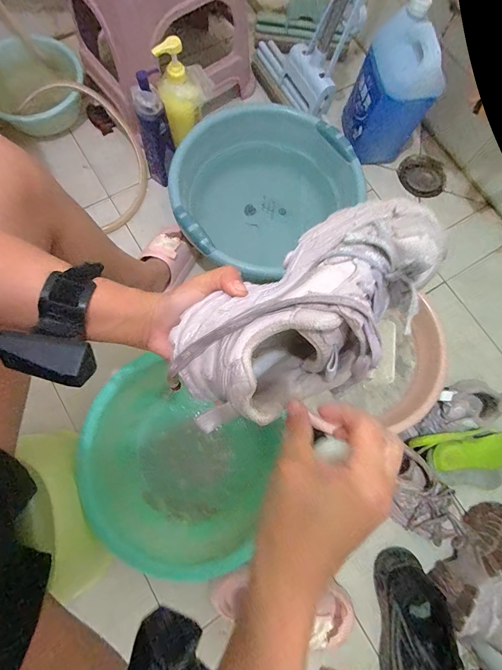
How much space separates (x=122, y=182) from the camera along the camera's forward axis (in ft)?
2.52

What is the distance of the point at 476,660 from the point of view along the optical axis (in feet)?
1.99

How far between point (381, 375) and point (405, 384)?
0.174 feet

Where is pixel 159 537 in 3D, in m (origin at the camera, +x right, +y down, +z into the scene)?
(-0.165, 0.363, 0.584)

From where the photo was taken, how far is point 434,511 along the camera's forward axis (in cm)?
59.3

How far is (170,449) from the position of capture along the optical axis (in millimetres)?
664

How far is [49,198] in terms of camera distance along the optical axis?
327mm

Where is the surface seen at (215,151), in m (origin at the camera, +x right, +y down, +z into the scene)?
(-0.075, -0.379, 0.689)

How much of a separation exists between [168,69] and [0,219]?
1.580 feet

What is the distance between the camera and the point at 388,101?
67.1 cm

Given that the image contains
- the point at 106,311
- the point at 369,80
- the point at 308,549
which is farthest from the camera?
the point at 369,80

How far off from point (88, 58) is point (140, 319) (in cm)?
72.3

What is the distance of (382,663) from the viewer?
0.58 meters

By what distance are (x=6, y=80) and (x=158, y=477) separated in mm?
930

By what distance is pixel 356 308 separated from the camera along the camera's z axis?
0.20 meters

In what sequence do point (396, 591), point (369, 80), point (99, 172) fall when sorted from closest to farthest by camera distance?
point (396, 591)
point (369, 80)
point (99, 172)

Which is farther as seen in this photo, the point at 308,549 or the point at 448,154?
the point at 448,154

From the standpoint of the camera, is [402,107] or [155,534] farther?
[402,107]

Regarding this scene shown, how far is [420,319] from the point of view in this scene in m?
0.66

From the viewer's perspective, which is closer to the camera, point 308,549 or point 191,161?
point 308,549

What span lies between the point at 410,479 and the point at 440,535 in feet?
0.42

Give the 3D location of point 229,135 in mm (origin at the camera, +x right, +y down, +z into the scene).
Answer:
(-44, -404, 673)

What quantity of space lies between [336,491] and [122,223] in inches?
29.16
